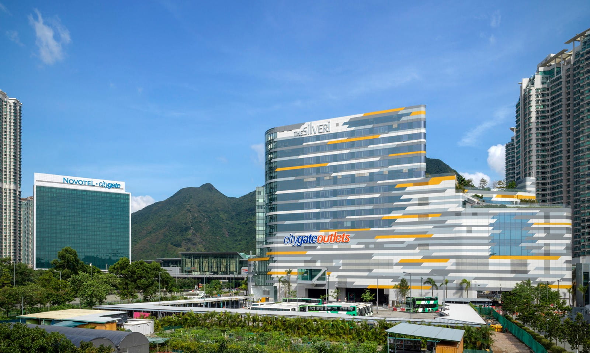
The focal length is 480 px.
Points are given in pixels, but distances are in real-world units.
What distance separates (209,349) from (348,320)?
2775 centimetres

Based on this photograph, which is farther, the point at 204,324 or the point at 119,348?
the point at 204,324

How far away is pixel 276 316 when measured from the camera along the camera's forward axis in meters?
75.3

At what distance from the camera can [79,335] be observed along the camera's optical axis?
51.4 meters

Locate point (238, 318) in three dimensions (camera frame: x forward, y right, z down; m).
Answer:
(76.62, -9.11, 22.79)

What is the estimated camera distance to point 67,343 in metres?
44.7

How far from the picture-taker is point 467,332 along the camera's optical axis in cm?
5888

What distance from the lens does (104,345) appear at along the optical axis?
4906cm

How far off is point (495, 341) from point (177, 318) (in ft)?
161

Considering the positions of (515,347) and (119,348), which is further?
(515,347)

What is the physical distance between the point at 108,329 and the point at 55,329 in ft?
22.6

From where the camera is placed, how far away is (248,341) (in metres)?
59.1

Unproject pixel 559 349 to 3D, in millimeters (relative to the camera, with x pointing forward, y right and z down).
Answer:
(52250, 28997, 18940)

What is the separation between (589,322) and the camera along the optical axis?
68.9 m

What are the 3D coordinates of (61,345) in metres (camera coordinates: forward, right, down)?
(44.28, -21.76, 15.67)

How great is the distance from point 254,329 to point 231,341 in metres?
14.1

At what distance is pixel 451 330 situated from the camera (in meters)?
51.5

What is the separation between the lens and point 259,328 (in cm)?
7150

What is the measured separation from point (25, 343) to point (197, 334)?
82.2 feet

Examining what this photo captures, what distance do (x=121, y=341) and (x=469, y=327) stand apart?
41375 millimetres

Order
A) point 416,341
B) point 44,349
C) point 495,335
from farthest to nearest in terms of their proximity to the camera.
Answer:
point 495,335 → point 416,341 → point 44,349

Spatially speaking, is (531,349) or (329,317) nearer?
(531,349)

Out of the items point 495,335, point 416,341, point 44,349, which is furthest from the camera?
point 495,335
